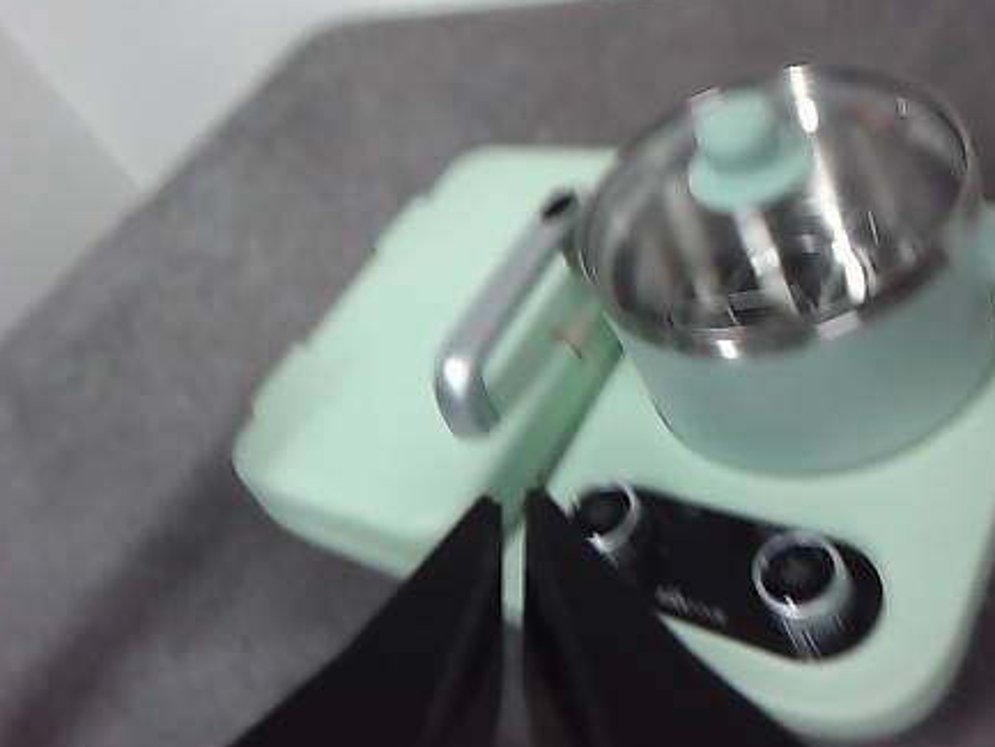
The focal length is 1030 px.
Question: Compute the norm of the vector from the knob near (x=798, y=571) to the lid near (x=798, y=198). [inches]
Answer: approx. 5.6 in

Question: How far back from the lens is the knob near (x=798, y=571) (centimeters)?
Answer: approx. 37.6 cm

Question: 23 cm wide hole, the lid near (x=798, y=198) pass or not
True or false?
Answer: true

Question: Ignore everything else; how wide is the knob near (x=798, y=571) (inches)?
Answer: approx. 1.3 in

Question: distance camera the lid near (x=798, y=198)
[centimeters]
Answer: approx. 41.4 cm

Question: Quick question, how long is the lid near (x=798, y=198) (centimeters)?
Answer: approx. 15.3 cm

